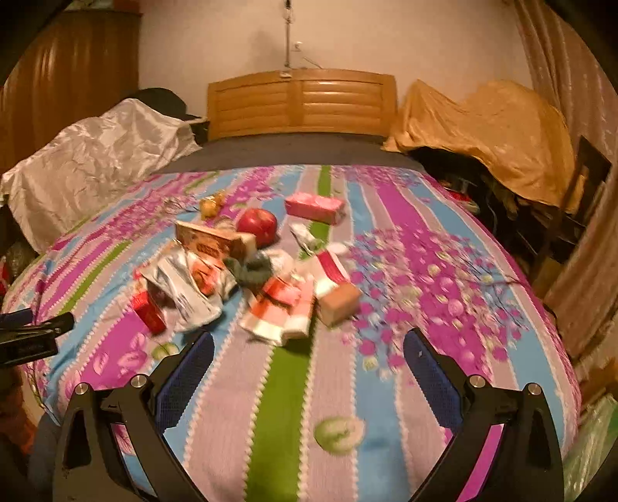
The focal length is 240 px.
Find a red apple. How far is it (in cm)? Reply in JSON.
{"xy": [258, 225], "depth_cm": 40.9}
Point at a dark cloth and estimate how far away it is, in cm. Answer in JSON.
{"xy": [251, 270], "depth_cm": 29.2}
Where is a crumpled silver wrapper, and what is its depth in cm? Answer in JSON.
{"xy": [182, 286], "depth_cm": 28.3}
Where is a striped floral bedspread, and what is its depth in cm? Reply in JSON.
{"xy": [444, 270], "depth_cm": 34.9}
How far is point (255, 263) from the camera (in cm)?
29.5
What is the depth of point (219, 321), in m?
0.288
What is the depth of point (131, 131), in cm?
113.1
